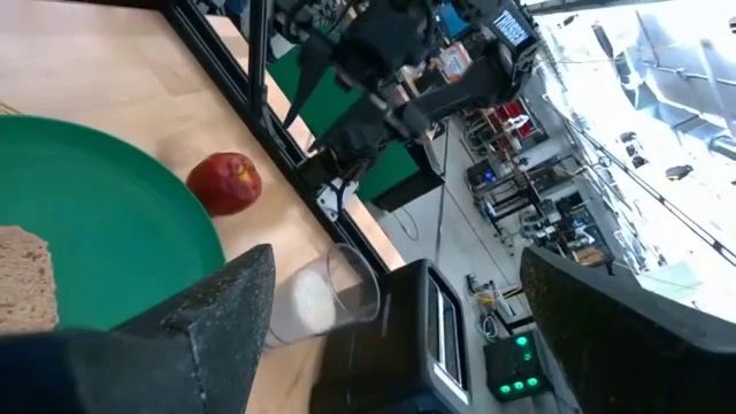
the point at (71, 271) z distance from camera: 30 centimeters
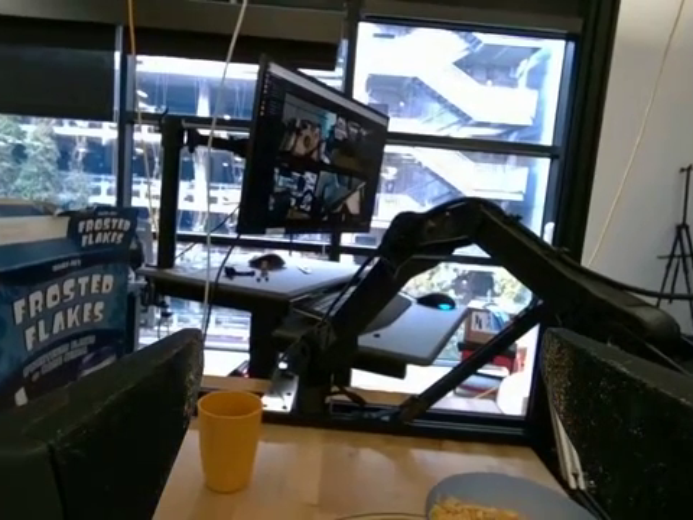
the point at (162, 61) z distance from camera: 301 centimeters
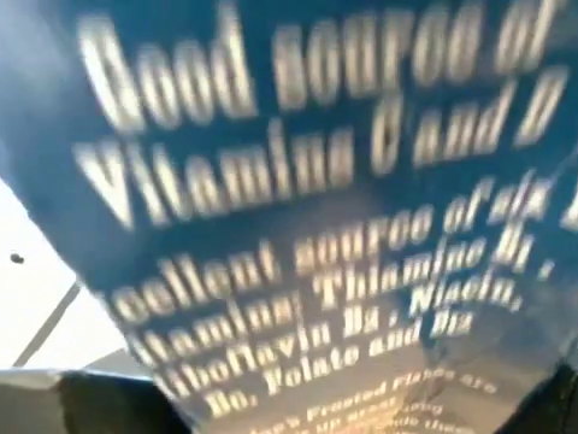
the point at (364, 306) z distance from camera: 5 centimeters
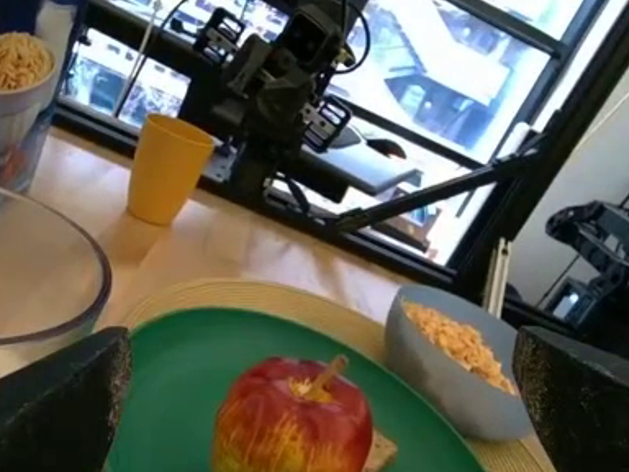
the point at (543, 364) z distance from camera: 10 centimeters
